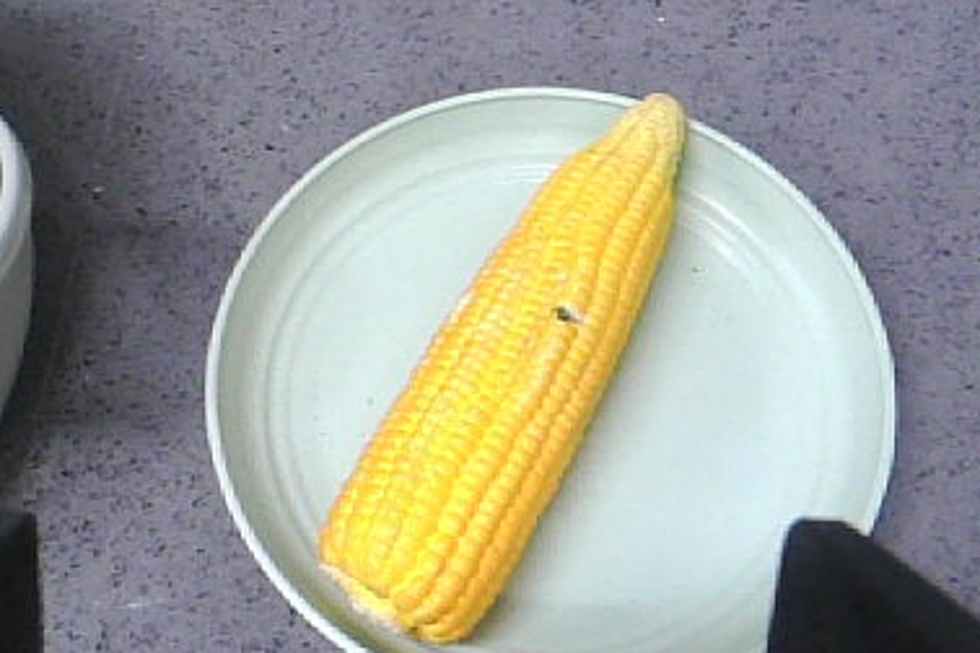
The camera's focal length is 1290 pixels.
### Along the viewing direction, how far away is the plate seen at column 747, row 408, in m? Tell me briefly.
It's roughly 0.378 metres from the lens.

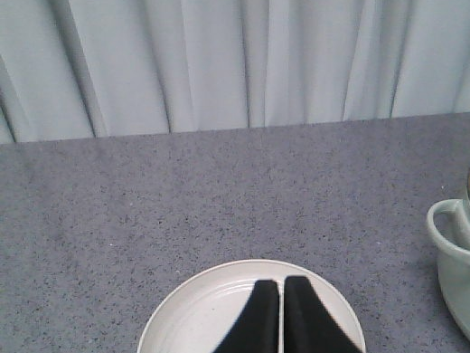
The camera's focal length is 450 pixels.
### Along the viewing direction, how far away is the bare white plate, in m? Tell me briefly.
It's roughly 0.426 metres from the lens.

